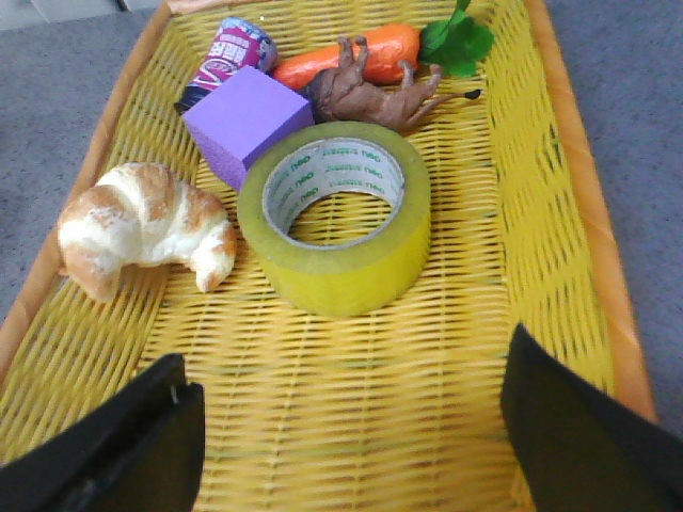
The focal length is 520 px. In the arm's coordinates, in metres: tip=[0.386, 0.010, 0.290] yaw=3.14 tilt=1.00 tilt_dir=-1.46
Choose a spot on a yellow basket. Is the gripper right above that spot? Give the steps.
Yellow basket: at (555, 268)
Going straight down, the gripper lands: below the image
Error right in the image ≈ 0.080 m
Error up in the image ≈ 0.096 m
Image right, in the arm's axes = (cos(yaw), sin(yaw)) = (cos(3.14), sin(3.14)) = (-1.000, 0.002)
Image up, in the arm's axes = (-sin(yaw), cos(yaw)) = (-0.002, -1.000)
Move = error right × image right + error up × image up = 0.080 × (-1.000, 0.002) + 0.096 × (-0.002, -1.000) = (-0.080, -0.096) m
New position = tip + move = (0.386, 0.010) + (-0.080, -0.096) = (0.306, -0.086) m
Length of the move = √((-0.080)² + (-0.096)²) = 0.125 m
Lined up (within 0.02 m)? 0.125 ≥ 0.02, so no
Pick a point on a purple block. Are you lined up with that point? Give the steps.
Purple block: at (247, 120)
Going straight down, the gripper lands: below the image
Error right in the image ≈ -0.077 m
Error up in the image ≈ 0.211 m
Image right, in the arm's axes = (cos(yaw), sin(yaw)) = (cos(3.14), sin(3.14)) = (-1.000, 0.002)
Image up, in the arm's axes = (-sin(yaw), cos(yaw)) = (-0.002, -1.000)
Move = error right × image right + error up × image up = -0.077 × (-1.000, 0.002) + 0.211 × (-0.002, -1.000) = (0.077, -0.211) m
New position = tip + move = (0.386, 0.010) + (0.077, -0.211) = (0.463, -0.201) m
Length of the move = √(0.077² + (-0.211)²) = 0.225 m
Lined up (within 0.02 m)? 0.225 ≥ 0.02, so no
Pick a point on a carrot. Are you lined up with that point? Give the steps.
Carrot: at (374, 48)
Going straight down, the gripper lands: below the image
Error right in the image ≈ 0.003 m
Error up in the image ≈ 0.290 m
Image right, in the arm's axes = (cos(yaw), sin(yaw)) = (cos(3.14), sin(3.14)) = (-1.000, 0.002)
Image up, in the arm's axes = (-sin(yaw), cos(yaw)) = (-0.002, -1.000)
Move = error right × image right + error up × image up = 0.003 × (-1.000, 0.002) + 0.290 × (-0.002, -1.000) = (-0.004, -0.290) m
New position = tip + move = (0.386, 0.010) + (-0.004, -0.290) = (0.382, -0.280) m
Length of the move = √((-0.004)² + (-0.290)²) = 0.290 m
Lined up (within 0.02 m)? 0.290 ≥ 0.02, so no
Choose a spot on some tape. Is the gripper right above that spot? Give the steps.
Tape: at (336, 219)
Going straight down, the gripper lands: below the image
Error right in the image ≈ -0.035 m
Error up in the image ≈ 0.178 m
Image right, in the arm's axes = (cos(yaw), sin(yaw)) = (cos(3.14), sin(3.14)) = (-1.000, 0.002)
Image up, in the arm's axes = (-sin(yaw), cos(yaw)) = (-0.002, -1.000)
Move = error right × image right + error up × image up = -0.035 × (-1.000, 0.002) + 0.178 × (-0.002, -1.000) = (0.035, -0.178) m
New position = tip + move = (0.386, 0.010) + (0.035, -0.178) = (0.421, -0.168) m
Length of the move = √(0.035² + (-0.178)²) = 0.181 m
Lined up (within 0.02 m)? 0.181 ≥ 0.02, so no
